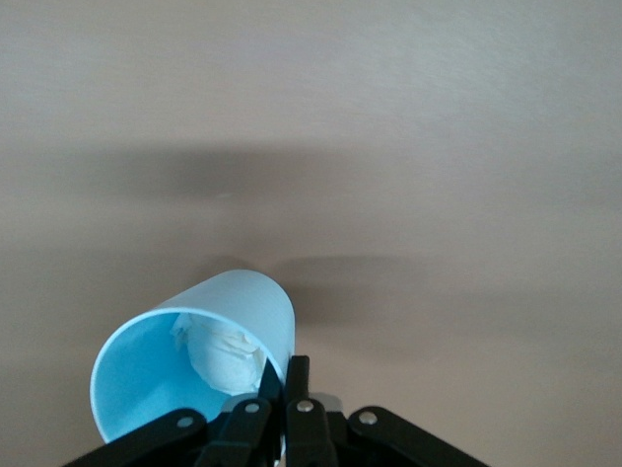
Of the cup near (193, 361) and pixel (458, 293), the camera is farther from pixel (458, 293).
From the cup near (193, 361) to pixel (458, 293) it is 167 mm.
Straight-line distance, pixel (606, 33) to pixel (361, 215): 162 mm.
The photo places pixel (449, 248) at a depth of 238 mm.
